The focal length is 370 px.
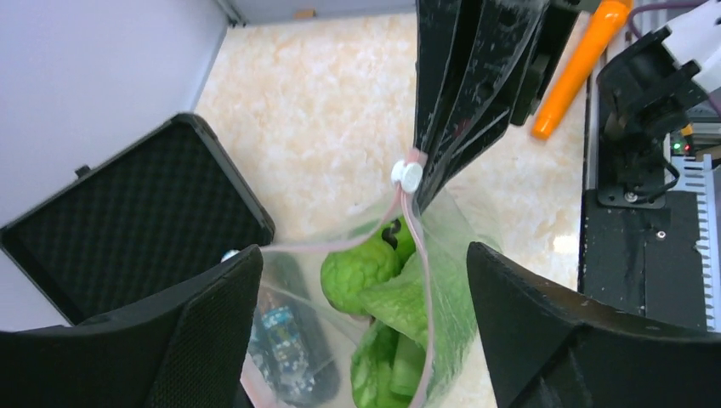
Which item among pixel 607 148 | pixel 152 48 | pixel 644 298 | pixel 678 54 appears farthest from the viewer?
pixel 152 48

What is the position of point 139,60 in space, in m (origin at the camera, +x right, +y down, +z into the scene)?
(-0.415, -0.263, 0.666)

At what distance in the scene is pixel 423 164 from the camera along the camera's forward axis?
0.629ft

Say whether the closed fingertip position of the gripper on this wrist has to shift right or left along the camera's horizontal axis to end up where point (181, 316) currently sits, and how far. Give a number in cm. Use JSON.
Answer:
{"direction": "left", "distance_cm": 4.2}

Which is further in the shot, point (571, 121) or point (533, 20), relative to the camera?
point (571, 121)

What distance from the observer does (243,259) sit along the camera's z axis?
12.5 cm

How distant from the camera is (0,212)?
505mm

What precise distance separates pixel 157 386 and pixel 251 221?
46.9 centimetres

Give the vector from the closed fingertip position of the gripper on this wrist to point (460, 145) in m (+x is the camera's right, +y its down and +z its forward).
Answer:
(0.050, -0.050, 0.046)

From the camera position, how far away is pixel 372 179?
1.867 feet

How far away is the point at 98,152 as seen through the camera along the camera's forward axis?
0.615 m

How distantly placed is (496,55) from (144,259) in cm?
56.2

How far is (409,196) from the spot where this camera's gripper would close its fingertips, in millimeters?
53

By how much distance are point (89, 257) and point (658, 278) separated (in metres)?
0.747

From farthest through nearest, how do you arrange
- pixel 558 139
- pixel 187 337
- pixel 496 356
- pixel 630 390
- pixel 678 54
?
pixel 558 139 → pixel 678 54 → pixel 496 356 → pixel 187 337 → pixel 630 390

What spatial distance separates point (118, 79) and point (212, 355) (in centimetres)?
71.1

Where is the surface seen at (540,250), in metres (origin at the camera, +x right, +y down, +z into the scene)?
(0.219, 0.058, 0.461)

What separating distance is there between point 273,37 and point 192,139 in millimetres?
372

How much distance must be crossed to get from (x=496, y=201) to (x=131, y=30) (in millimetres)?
687

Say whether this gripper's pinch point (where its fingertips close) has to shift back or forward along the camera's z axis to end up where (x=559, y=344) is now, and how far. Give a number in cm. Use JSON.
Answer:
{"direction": "back", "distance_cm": 7.2}

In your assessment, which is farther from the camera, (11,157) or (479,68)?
(11,157)

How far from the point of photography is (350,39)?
0.688 metres

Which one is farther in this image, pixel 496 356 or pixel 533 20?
pixel 533 20

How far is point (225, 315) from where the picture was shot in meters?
0.109

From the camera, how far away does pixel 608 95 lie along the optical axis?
1.290 ft

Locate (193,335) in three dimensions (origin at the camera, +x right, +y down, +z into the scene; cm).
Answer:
(-4.2, 3.2, 8.9)

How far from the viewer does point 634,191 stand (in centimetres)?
43.4
